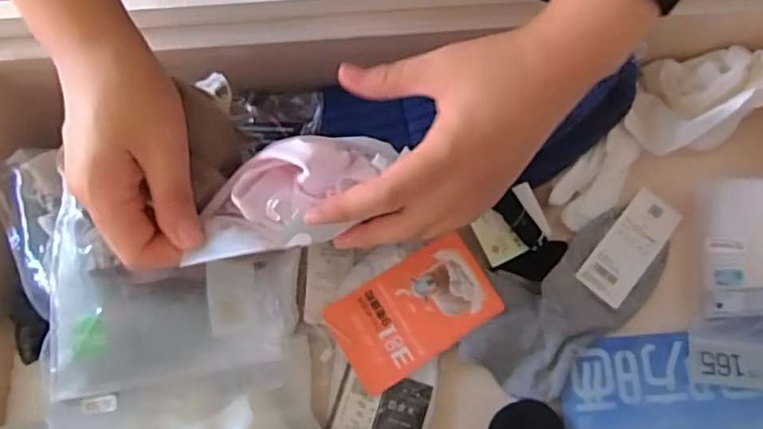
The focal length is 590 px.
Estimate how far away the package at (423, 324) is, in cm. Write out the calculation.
Edge pixels: (345, 358), (485, 270)
True span ≈ 13.7 cm
Span in the image = √((485 - 345)² + (358 - 270)²) = 165 px
Distance from the camera = focal length × true span / span in the image = 590 × 13.7 / 165 = 49.0 cm
